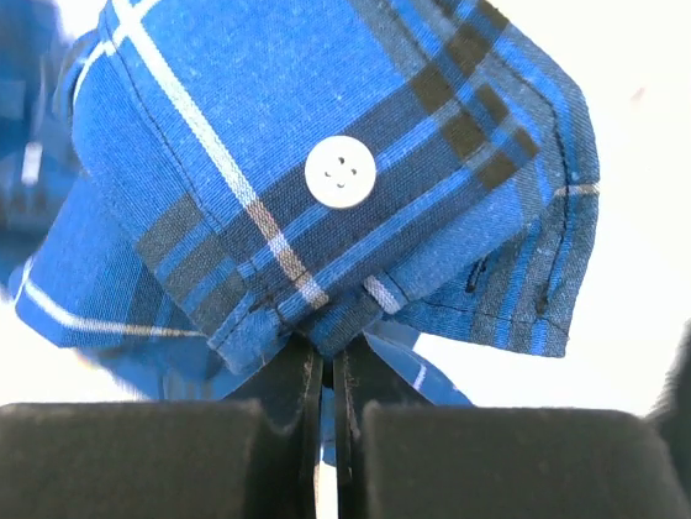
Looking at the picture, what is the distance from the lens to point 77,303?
0.120m

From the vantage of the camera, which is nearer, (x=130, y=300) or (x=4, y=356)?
(x=130, y=300)

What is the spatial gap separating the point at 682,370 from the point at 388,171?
427 millimetres

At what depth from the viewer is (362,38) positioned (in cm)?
9.7

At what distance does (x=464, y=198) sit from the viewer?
101 mm

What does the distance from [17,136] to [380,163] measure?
1.411 ft

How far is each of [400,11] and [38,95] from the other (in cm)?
43.4

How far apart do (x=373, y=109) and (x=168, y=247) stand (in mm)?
53

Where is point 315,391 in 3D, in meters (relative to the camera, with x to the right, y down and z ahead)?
(-0.005, 0.023, 0.086)

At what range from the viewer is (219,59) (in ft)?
0.321

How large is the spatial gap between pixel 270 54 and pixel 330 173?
27mm

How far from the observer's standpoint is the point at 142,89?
0.323 ft

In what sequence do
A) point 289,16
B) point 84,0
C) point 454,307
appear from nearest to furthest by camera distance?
point 289,16, point 454,307, point 84,0

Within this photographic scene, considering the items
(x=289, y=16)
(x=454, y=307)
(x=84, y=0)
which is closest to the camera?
(x=289, y=16)

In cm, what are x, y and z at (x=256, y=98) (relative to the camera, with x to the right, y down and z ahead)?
(-1.8, -3.3, 9.8)

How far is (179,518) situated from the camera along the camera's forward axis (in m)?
0.029

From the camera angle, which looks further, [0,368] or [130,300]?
[0,368]

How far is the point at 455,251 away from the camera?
0.105 meters

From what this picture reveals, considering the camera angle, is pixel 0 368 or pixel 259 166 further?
pixel 0 368

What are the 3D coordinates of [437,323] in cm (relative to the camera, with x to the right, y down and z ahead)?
(2.3, 1.6, 12.4)

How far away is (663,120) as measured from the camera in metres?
0.416

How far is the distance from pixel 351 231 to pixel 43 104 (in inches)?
16.98

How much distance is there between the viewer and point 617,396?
41.8 centimetres
